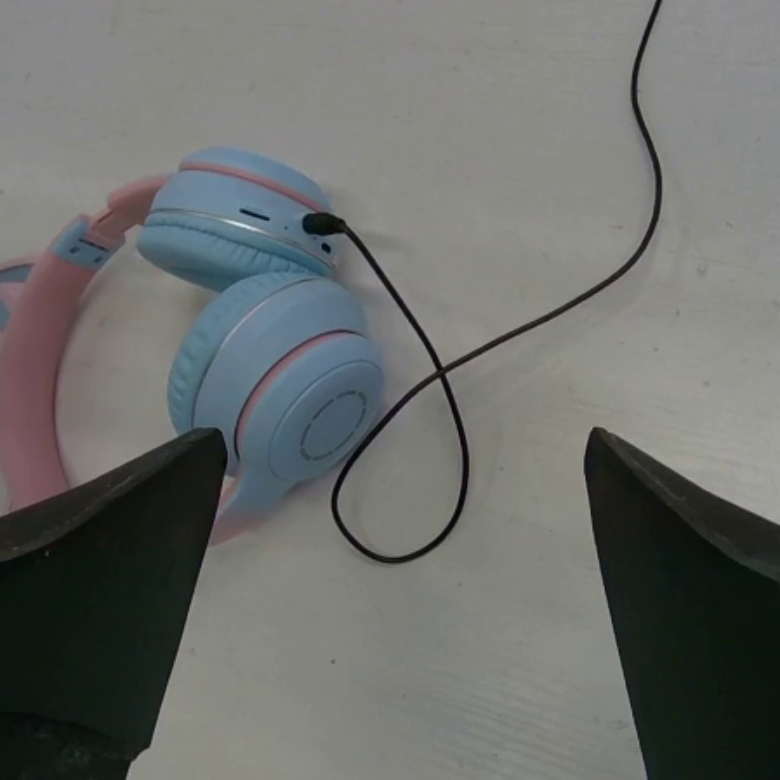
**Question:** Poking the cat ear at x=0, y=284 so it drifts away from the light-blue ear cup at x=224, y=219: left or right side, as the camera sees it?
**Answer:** Right

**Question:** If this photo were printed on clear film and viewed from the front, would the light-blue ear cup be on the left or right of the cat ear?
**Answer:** Right

